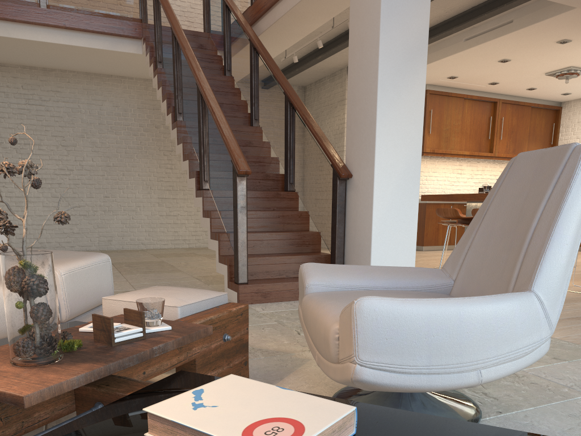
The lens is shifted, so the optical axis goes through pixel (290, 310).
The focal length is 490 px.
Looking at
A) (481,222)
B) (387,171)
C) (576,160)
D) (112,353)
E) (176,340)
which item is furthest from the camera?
(387,171)

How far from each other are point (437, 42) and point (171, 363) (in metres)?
7.02

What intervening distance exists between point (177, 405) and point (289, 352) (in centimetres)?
175

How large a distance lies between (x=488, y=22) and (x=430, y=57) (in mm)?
1089

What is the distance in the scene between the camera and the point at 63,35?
6567mm

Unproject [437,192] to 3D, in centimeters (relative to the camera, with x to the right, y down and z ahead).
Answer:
(281, -224, 943)

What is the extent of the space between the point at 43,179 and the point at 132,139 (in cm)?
159

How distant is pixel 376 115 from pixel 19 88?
6501 millimetres

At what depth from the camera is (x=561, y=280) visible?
162 centimetres

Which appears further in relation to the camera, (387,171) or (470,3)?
(470,3)

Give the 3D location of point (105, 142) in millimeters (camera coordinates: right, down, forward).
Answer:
(-3102, -2812, 8283)

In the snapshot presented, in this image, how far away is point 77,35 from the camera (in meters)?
6.63

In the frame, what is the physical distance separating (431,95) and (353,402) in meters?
8.61

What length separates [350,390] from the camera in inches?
81.4

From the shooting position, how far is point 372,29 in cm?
371

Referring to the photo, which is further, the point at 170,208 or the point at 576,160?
the point at 170,208

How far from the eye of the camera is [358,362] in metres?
1.38

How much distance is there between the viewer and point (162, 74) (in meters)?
6.15

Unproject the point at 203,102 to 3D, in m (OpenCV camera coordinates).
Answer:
(-0.80, -1.91, 4.55)

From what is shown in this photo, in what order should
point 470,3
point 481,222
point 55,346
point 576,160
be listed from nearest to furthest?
point 55,346 < point 576,160 < point 481,222 < point 470,3

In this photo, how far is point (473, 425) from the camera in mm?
1010

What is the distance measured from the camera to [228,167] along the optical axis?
4.07 meters

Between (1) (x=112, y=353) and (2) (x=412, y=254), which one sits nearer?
(1) (x=112, y=353)
